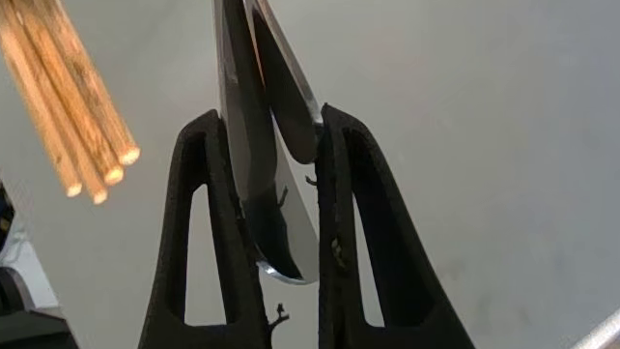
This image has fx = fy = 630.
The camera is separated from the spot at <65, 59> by 18.7cm.
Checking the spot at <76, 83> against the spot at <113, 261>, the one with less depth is the spot at <76, 83>.
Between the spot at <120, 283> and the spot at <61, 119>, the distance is 6.2cm.
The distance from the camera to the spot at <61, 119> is 18.0cm.
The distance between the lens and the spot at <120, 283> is 20.8cm.
